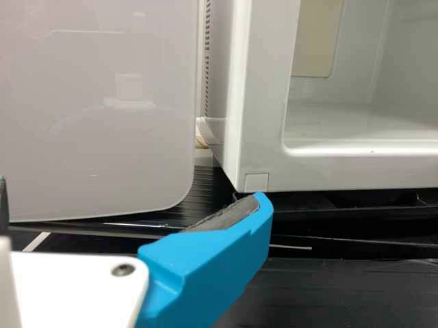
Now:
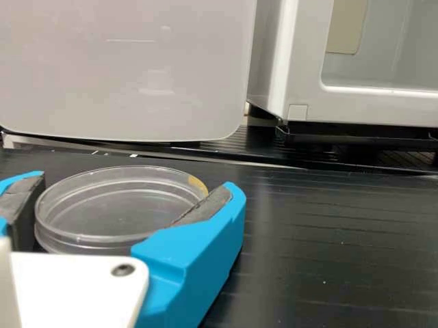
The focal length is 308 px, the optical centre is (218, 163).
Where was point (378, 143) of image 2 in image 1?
[358, 215]
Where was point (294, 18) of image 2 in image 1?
[241, 73]
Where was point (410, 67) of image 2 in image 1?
[389, 93]
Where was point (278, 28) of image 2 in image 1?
[224, 81]
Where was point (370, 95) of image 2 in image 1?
[344, 157]
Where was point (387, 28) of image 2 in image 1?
[361, 49]
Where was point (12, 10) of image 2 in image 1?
out of view
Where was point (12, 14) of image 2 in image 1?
out of view
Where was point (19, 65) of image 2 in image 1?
out of view
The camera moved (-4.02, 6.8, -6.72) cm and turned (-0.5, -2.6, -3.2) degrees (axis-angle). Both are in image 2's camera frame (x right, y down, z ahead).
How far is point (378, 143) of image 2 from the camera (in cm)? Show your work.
In image 1: (358, 215)
Lens distortion: small
Without the rotation = (358, 215) rotated by (0.5, 2.6, 3.2) degrees = (372, 222)
Shift in y = 222 − 143 = 79 px
Pixels from centre = 222 − 163 = 59 px
Depth = (focal length × move down − pixels from centre × move ahead) ÷ shift = (308 × 6.8 − 59 × (-6.72)) ÷ 79 = (2094.4 − (-396.48)) ÷ 79 = 2490.88 ÷ 79 = 31.5 cm
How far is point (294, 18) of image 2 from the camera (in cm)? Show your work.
In image 1: (241, 73)
Lens distortion: small
Without the rotation = (241, 73) rotated by (0.5, 2.6, 3.2) degrees = (260, 71)
Shift in y = 71 − 18 = 53 px
Pixels from centre = 71 − 163 = -92 px
Depth = (focal length × move down − pixels from centre × move ahead) ÷ shift = (308 × 6.8 − (-92) × (-6.72)) ÷ 53 = (2094.4 − 618.24) ÷ 53 = 1476.16 ÷ 53 = 27.9 cm
